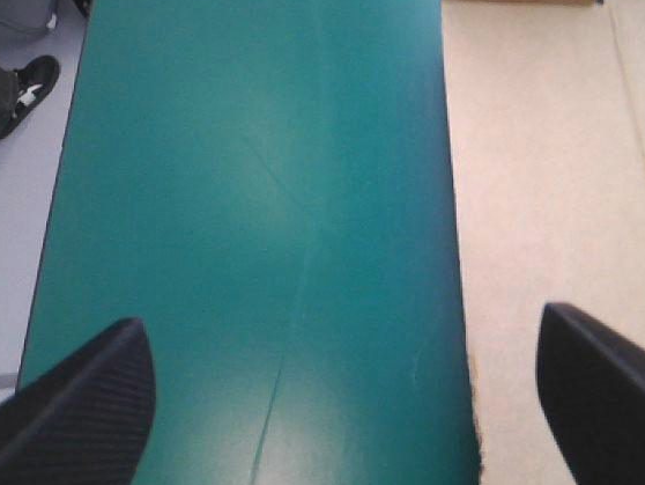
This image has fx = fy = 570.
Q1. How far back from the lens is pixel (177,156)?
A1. 354 mm

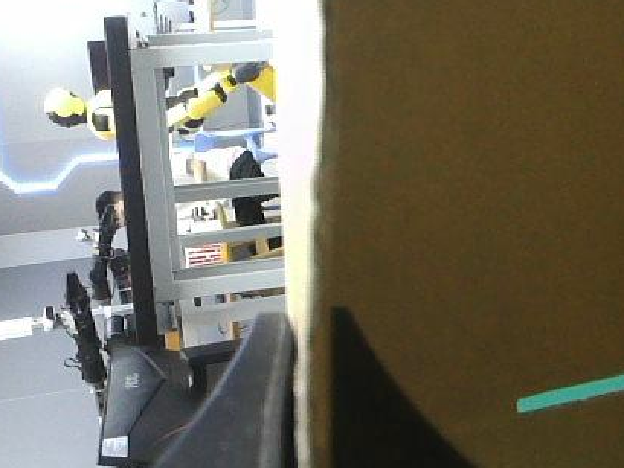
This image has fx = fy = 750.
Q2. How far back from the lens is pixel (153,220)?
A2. 1793 mm

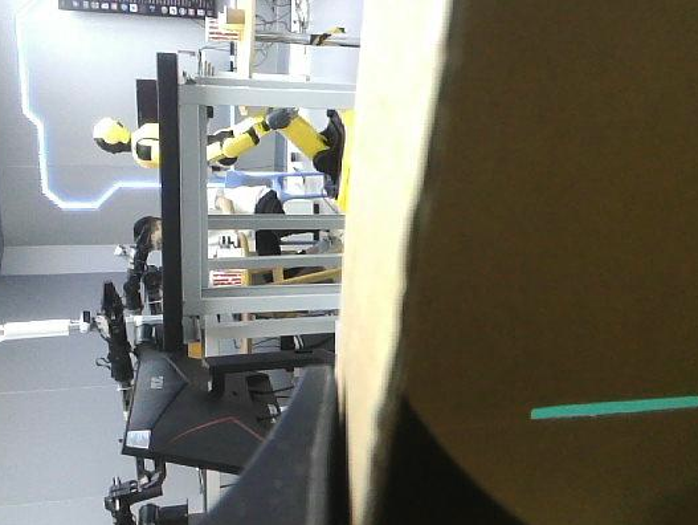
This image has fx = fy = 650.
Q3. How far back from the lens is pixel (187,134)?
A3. 1640 mm

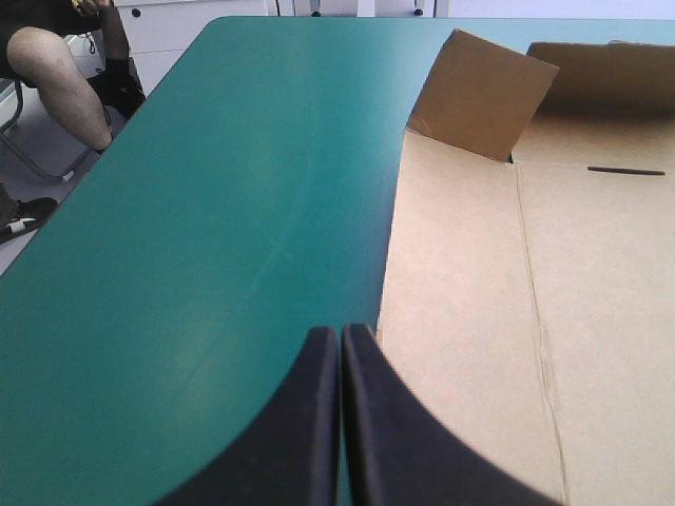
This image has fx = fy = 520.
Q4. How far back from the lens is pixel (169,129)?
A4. 451 mm

